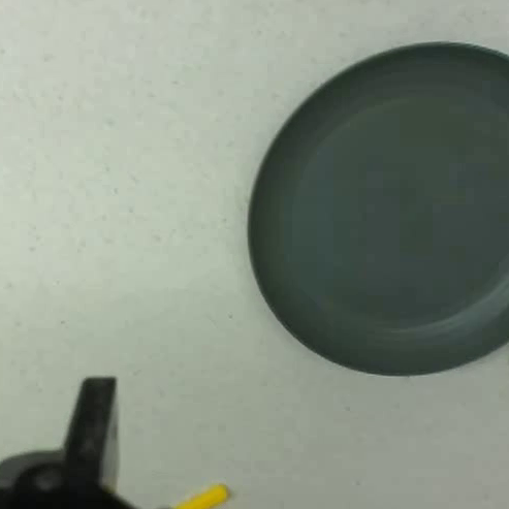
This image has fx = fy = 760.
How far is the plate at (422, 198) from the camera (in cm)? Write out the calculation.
Actual span ≈ 25.1 cm
Edges: (350, 68), (491, 350)
Span in the image = √((491 - 350)² + (350 - 68)²) = 315 px
Depth = focal length × actual span / span in the image = 760 × 25.1 / 315 = 60.6 cm
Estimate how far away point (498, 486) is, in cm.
68.7
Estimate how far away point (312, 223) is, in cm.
59.4
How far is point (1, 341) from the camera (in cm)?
63.9
